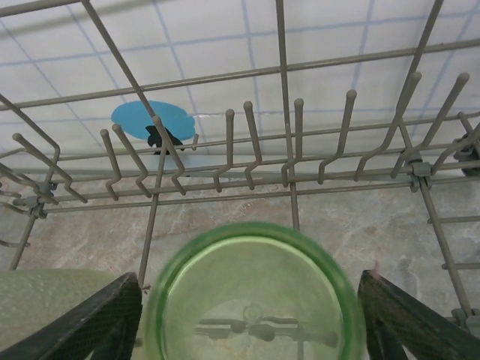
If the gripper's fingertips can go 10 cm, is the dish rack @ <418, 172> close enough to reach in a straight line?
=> no
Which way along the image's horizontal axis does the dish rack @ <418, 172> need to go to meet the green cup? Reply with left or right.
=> left
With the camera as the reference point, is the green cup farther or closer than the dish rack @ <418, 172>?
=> closer
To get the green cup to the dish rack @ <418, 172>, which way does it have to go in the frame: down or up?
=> up
